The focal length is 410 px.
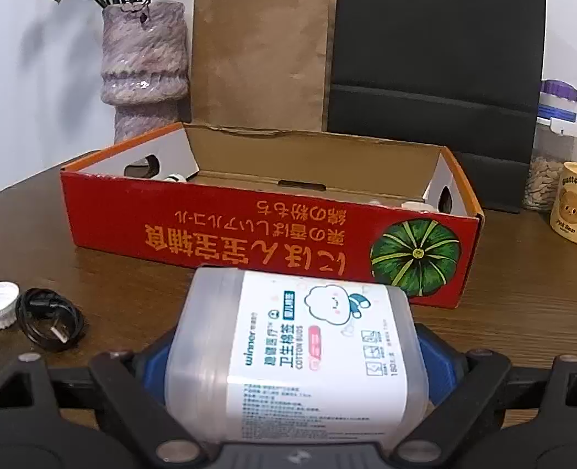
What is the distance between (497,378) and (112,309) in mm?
249

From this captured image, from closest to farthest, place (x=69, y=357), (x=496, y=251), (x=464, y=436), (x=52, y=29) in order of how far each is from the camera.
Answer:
(x=464, y=436) < (x=69, y=357) < (x=496, y=251) < (x=52, y=29)

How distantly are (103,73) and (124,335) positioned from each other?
444 mm

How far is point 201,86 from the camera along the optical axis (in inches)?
22.44

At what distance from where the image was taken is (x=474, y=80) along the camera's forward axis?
42.0cm

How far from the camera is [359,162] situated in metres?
0.474

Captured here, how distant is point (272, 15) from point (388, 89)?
0.191 metres

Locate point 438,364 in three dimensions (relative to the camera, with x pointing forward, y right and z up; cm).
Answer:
(11.3, 4.5, -3.9)

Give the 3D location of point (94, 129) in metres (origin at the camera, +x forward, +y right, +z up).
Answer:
(0.709, -0.374, 0.200)

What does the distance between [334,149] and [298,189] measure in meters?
0.065

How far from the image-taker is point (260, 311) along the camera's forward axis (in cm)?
12.7

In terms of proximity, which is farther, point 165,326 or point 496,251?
point 496,251

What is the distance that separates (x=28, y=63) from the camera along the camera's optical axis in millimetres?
686

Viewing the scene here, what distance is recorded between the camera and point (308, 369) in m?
0.109

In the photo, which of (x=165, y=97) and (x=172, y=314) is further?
(x=165, y=97)

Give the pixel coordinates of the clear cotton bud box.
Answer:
(299, 359)

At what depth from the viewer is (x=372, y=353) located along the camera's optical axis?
116 mm

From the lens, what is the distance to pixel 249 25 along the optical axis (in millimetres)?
512
